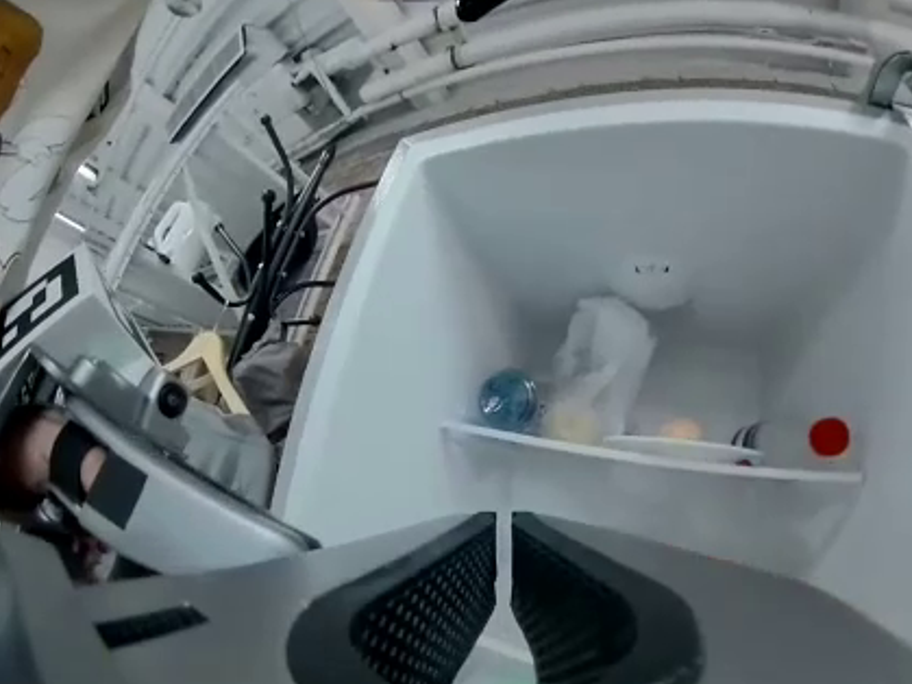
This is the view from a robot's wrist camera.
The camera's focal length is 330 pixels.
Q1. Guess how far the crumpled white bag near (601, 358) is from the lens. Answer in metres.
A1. approximately 0.394 metres

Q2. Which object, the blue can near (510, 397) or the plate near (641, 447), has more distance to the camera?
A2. the blue can

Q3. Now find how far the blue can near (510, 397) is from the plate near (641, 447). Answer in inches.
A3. approximately 5.6 inches

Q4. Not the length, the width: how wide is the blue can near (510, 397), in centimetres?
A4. approximately 6.7 centimetres

